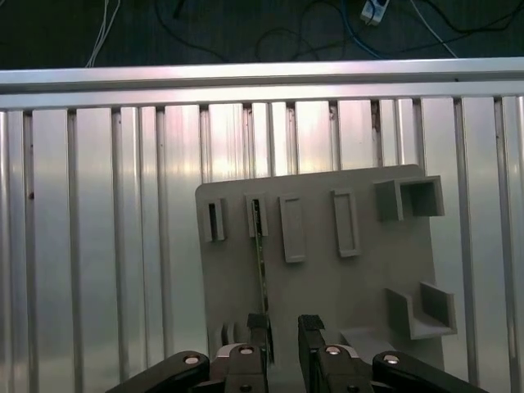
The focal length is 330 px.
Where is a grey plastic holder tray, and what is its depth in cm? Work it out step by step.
Location: (348, 257)
Edge pixels: (204, 285), (433, 264)
Span in the image = √((433 − 204)² + (285 − 264)²) = 230 px
True span ≈ 20.5 cm
Depth = focal length × true span ÷ span in the image = 330 × 20.5 ÷ 230 = 29.4 cm
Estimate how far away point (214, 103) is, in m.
0.299
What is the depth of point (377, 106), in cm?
30.5
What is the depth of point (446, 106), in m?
0.303
